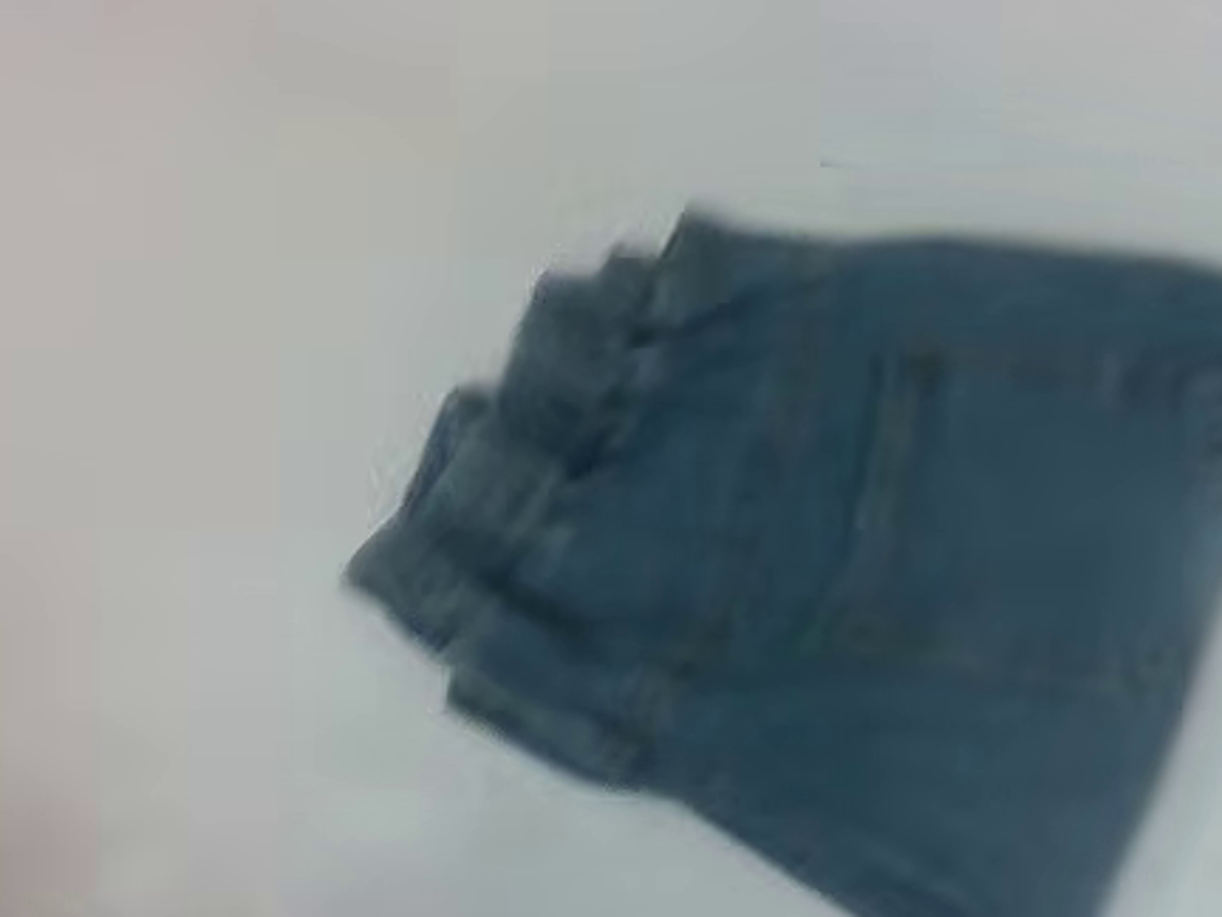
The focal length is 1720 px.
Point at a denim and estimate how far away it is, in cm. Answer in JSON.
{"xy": [835, 544], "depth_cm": 60.4}
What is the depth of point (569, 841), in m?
0.62
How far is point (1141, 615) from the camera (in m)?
0.58
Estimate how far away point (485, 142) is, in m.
0.71
